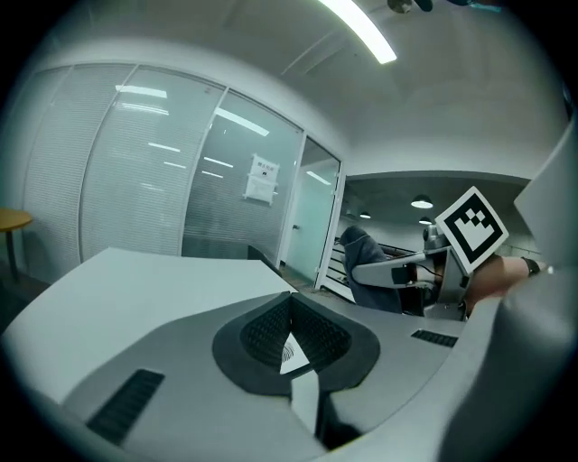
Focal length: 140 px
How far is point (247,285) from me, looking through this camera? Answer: Around 60.1 centimeters.
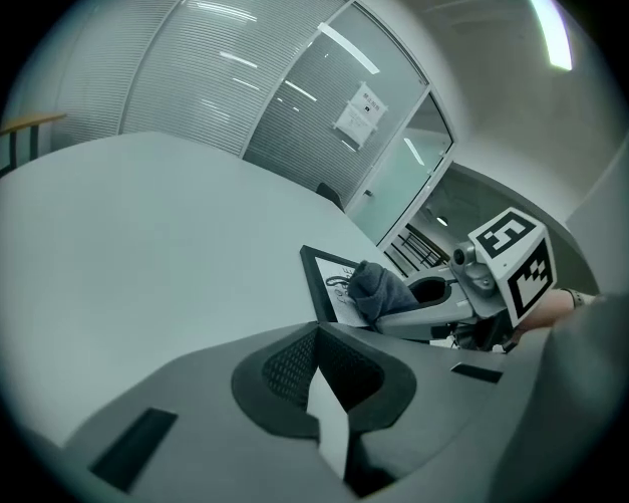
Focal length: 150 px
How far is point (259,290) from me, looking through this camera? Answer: Around 13.7 centimeters.
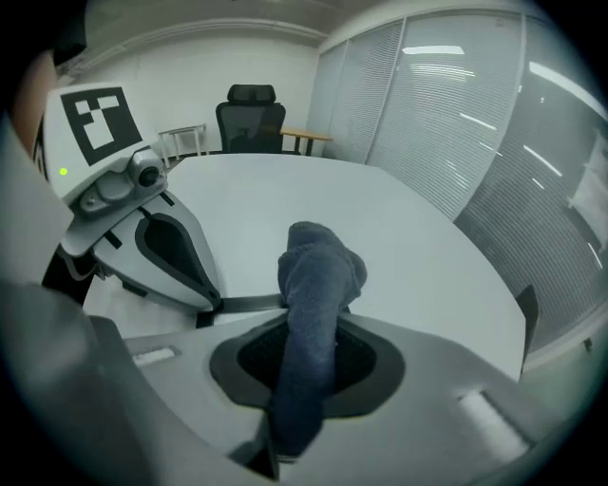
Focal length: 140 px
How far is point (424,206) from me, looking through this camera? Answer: Around 47.6 centimeters.
